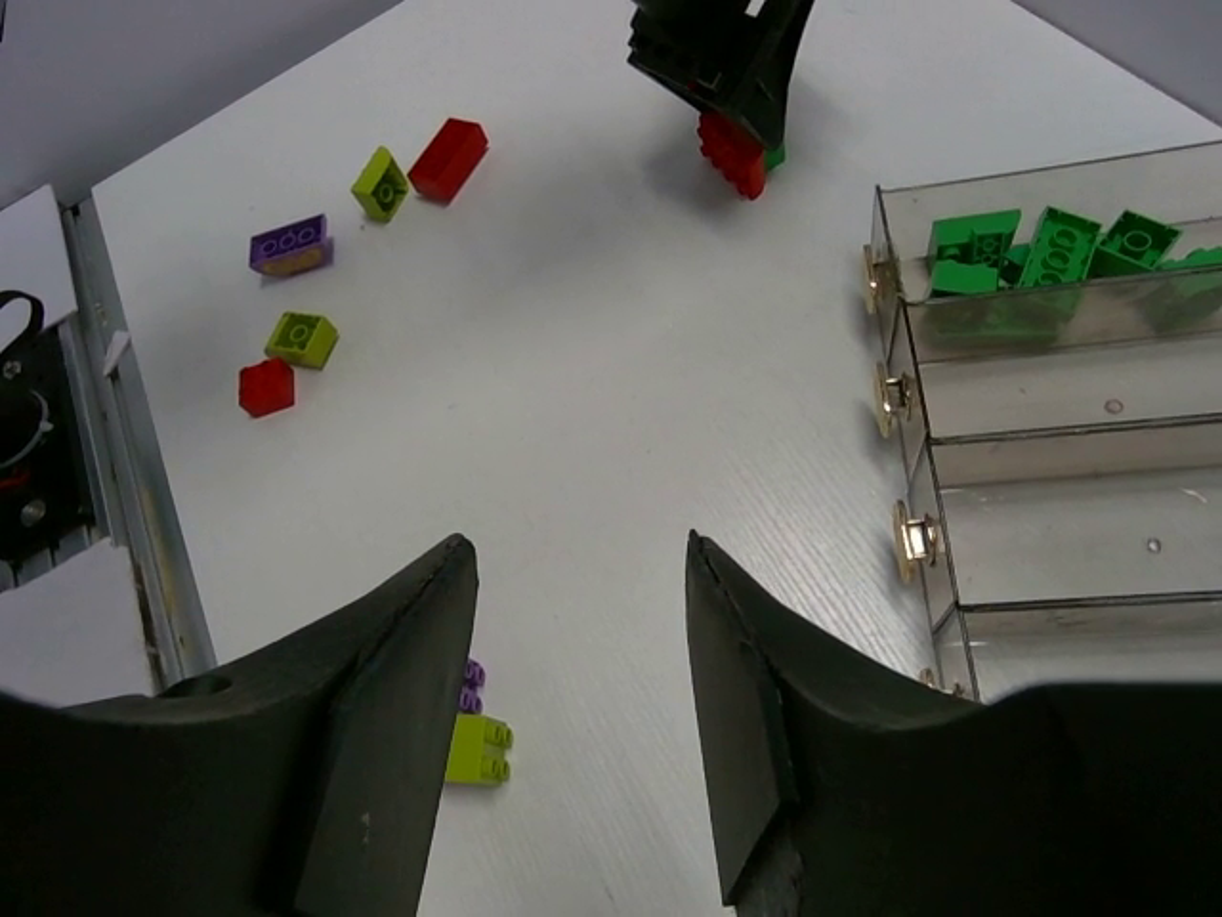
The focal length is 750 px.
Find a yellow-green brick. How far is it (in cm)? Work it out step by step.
Position in the image: (482, 740)
Endpoints: (476, 783), (483, 715)
Size in pixels = √((483 − 476)² + (783 − 715)²) = 68 px
Actual size ≈ 3.2 cm
Depth = focal length × actual size ÷ size in pixels = 750 × 3.2 ÷ 68 = 35.3 cm
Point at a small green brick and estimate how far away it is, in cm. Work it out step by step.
Position in the image: (302, 339)
Endpoints: (275, 330), (333, 349)
Size in pixels = √((333 − 275)² + (349 − 330)²) = 61 px
Actual size ≈ 4.4 cm
Depth = focal length × actual size ÷ size in pixels = 750 × 4.4 ÷ 61 = 54.1 cm
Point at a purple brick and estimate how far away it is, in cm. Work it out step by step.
Position in the image: (291, 249)
Endpoints: (282, 226), (298, 271)
Size in pixels = √((298 − 282)² + (271 − 226)²) = 48 px
Actual size ≈ 3.9 cm
Depth = focal length × actual size ÷ size in pixels = 750 × 3.9 ÷ 48 = 60.9 cm
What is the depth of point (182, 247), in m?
0.637
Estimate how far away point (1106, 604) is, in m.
0.309
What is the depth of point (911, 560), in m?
0.352
